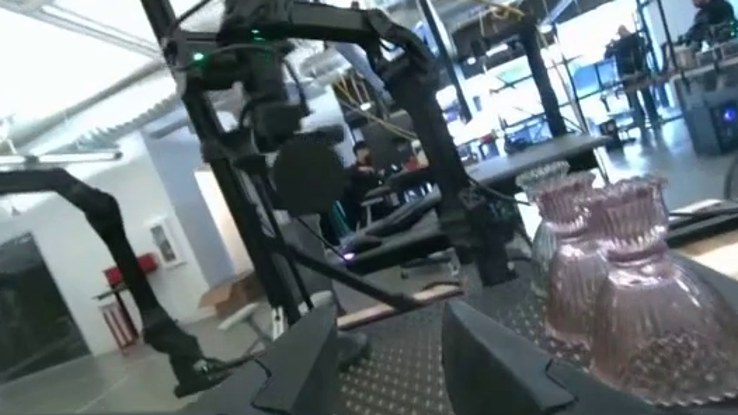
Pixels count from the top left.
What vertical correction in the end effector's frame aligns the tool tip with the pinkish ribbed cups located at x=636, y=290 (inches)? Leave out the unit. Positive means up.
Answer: -1.3
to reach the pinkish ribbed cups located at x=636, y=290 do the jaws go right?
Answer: Yes.
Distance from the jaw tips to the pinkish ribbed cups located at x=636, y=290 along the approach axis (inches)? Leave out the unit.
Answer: 3.3
